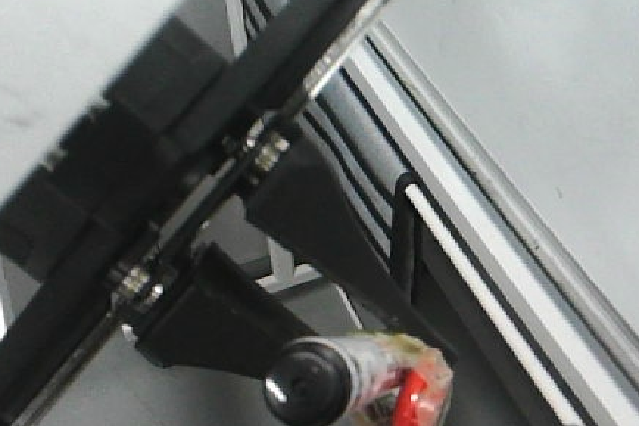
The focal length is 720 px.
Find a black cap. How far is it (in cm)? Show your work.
Location: (306, 389)
Edge pixels: (284, 422), (335, 351)
Apparent size = sqrt((335 - 284)**2 + (422 - 351)**2) = 87 px
True size ~ 1.4 cm
Depth = focal length * true size / apparent size = 720 * 1.4 / 87 = 11.6 cm
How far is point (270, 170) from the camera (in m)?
0.157
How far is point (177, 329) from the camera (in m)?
0.161
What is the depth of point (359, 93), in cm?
57.6
